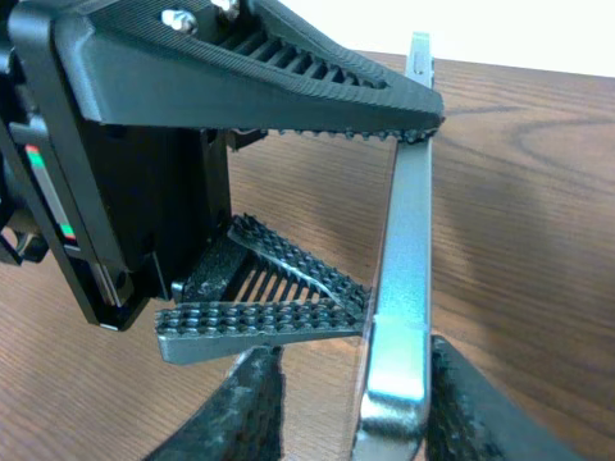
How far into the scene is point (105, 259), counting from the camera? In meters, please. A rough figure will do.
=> Estimated at 0.12 m.
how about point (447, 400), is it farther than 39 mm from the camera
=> yes
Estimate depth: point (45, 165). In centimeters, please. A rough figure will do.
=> It's about 10 cm away.
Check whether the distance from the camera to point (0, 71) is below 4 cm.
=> no
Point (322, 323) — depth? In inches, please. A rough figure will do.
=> Looks like 6 in.
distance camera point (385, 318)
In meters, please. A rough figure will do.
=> I'd say 0.06 m.
